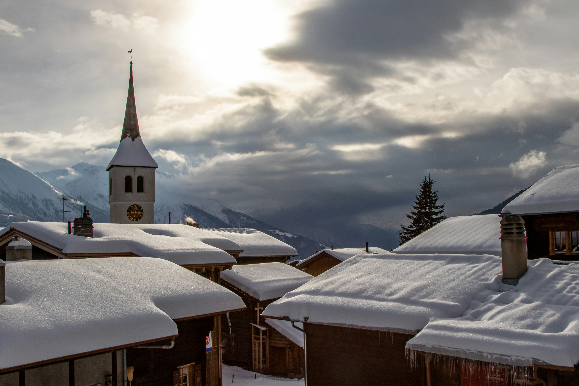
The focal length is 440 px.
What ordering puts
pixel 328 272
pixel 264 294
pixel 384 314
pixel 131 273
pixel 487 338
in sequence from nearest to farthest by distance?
pixel 487 338
pixel 384 314
pixel 131 273
pixel 328 272
pixel 264 294

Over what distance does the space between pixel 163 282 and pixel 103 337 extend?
4.07m

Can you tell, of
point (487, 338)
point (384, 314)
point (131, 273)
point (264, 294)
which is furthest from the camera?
point (264, 294)

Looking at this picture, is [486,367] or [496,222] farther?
[496,222]

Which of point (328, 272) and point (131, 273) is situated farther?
point (328, 272)

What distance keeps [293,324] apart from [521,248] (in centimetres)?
706

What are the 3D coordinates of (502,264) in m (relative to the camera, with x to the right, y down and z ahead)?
(6.11, 2.04, 12.52)

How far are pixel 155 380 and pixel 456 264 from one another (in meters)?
9.93

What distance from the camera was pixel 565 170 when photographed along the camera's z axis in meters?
23.6

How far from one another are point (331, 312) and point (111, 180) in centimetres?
3757

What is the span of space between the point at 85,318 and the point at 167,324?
1.91 metres

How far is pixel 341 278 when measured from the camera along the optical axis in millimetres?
14656

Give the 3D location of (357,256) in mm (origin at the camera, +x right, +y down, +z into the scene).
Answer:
(2668, 2471, 17125)

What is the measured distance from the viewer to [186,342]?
1378 centimetres

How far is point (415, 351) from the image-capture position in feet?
35.3

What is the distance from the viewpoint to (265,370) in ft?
73.5

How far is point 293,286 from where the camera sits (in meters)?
25.2

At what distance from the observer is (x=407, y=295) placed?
12.0m

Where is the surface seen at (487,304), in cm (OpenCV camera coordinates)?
(495, 279, 1095)

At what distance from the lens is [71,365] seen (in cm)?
1006

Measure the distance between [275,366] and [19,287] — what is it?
14.7 metres

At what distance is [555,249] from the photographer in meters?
20.2

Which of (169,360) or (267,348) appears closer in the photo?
(169,360)
